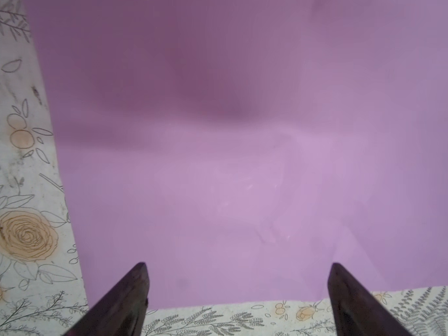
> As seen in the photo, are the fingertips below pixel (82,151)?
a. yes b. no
a. yes
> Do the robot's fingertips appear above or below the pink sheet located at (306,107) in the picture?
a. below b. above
a. below
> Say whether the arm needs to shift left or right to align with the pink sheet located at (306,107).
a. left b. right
b. right
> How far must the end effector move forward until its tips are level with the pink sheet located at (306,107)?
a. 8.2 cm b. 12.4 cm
a. 8.2 cm
